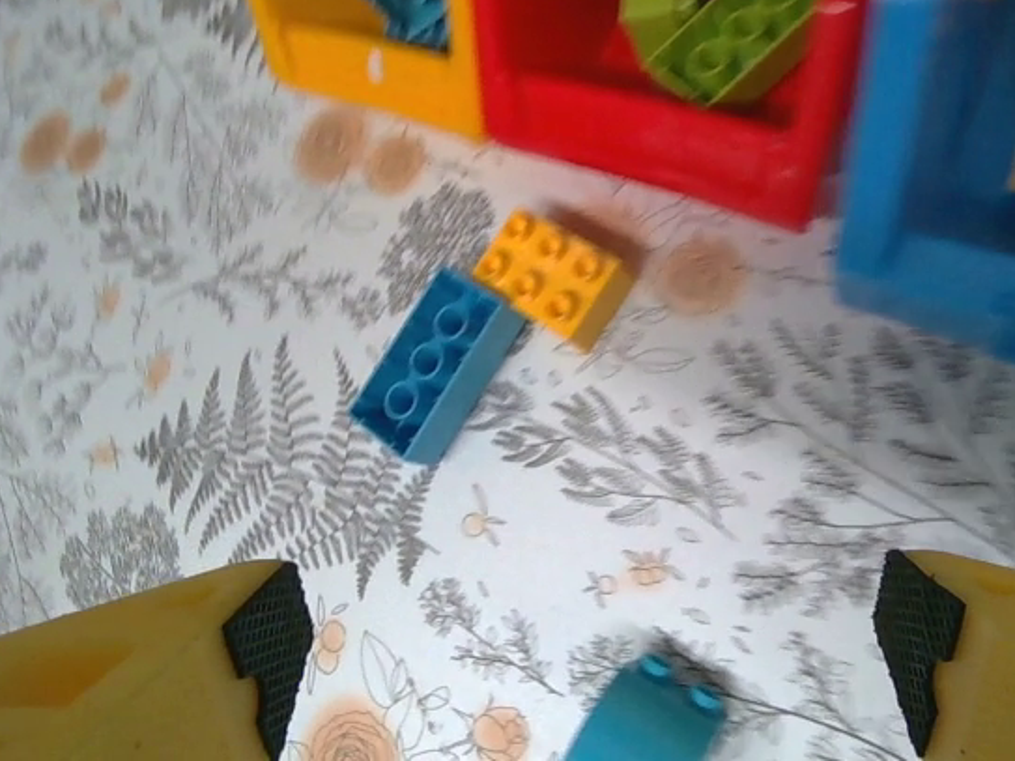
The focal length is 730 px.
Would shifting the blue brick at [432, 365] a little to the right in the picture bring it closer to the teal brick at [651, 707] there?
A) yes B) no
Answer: A)
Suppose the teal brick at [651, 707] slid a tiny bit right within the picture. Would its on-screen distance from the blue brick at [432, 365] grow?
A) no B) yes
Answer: B)
